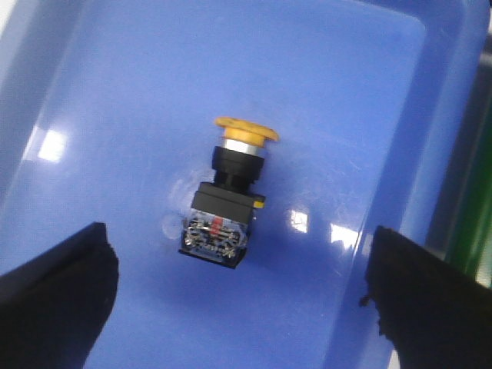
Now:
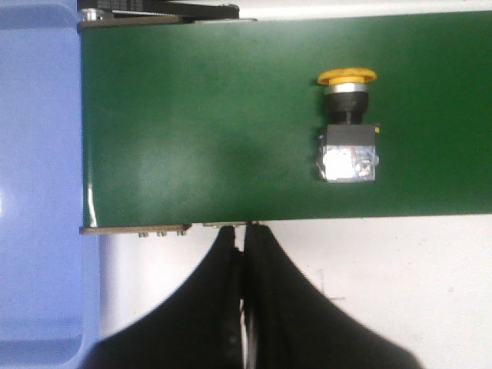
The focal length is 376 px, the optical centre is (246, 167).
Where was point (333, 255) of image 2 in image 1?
out of view
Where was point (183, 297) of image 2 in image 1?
on the gripper
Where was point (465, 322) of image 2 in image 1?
out of view
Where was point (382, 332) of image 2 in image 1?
out of view
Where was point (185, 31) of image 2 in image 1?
out of view
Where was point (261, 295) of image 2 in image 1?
on the gripper
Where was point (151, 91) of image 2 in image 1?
out of view
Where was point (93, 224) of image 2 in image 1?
out of view
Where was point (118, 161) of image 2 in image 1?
out of view
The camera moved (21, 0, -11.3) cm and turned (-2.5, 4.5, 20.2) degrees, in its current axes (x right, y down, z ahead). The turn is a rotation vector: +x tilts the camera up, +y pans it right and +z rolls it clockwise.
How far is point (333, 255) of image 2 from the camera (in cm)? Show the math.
Same point in image 1: out of view, so can't triangulate
Estimated depth ≈ 34.1 cm
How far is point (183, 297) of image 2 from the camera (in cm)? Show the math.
Same point in image 1: it moves with the camera, so can't triangulate
Estimated depth ≈ 7.7 cm
